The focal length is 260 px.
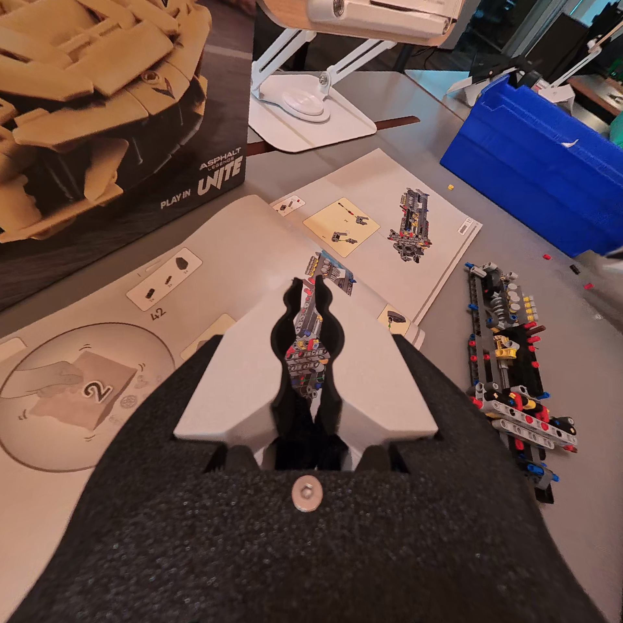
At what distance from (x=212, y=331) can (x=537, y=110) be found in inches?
26.72

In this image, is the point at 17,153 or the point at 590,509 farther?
the point at 590,509

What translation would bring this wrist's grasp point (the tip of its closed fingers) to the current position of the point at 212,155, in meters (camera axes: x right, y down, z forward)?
(-0.082, -0.115, 0.064)

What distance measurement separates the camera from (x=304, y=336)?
190 millimetres

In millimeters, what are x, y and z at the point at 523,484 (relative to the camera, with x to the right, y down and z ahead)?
(44, 36, 55)

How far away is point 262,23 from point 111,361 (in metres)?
3.396

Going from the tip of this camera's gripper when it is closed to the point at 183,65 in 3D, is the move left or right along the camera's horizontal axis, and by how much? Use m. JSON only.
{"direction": "left", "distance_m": 0.076}

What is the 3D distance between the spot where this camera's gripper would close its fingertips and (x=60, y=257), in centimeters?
16.1

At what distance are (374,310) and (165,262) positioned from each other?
164 mm

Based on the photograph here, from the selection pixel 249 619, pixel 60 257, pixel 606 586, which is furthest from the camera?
pixel 606 586

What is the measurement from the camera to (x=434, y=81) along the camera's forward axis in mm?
673

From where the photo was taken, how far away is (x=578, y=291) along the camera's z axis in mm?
377

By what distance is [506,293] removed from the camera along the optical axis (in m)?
0.271

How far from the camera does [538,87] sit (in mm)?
1082

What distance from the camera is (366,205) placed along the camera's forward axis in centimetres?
32.3

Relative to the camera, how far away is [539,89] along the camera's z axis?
1.066 m

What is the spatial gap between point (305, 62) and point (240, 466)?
2.817 meters

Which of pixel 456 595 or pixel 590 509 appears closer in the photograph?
pixel 456 595

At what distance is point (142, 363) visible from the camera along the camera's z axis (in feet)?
0.548

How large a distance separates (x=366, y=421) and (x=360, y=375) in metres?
0.016

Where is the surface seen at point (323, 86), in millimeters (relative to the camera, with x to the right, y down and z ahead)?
(20, -361, 420)

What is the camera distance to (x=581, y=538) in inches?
7.83

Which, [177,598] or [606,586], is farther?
[606,586]

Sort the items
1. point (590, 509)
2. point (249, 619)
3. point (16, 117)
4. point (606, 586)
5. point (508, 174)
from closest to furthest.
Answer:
point (249, 619) < point (16, 117) < point (606, 586) < point (590, 509) < point (508, 174)

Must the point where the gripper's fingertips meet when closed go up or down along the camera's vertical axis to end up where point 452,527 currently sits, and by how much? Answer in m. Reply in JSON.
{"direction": "down", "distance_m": 0.052}

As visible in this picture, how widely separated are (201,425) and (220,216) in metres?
0.188

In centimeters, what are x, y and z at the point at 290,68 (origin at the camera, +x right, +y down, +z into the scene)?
(-15.0, -171.1, 184.3)
